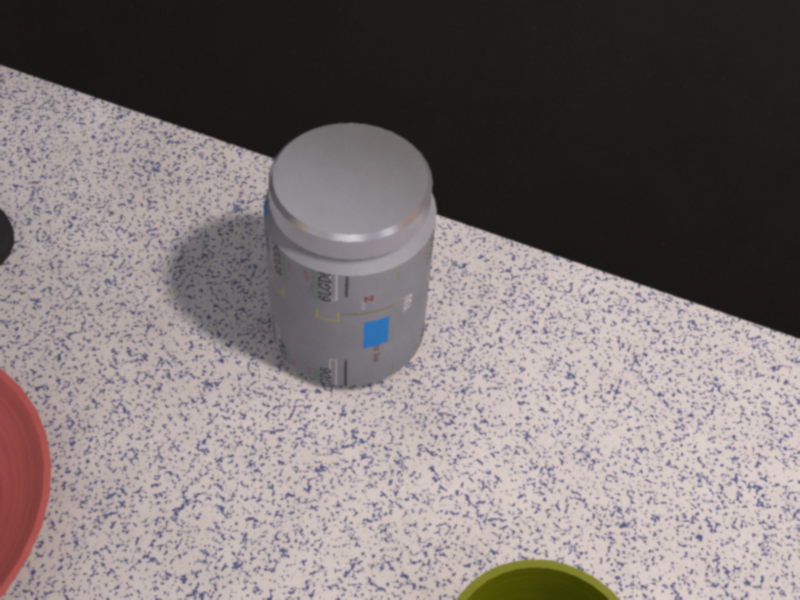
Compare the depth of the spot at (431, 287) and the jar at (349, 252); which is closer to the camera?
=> the jar at (349, 252)
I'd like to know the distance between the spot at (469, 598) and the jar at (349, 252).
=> approx. 14.9cm
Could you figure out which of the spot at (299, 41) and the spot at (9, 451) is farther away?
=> the spot at (299, 41)
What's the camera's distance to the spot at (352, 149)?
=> approx. 47.6cm
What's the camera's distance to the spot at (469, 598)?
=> approx. 37.6cm
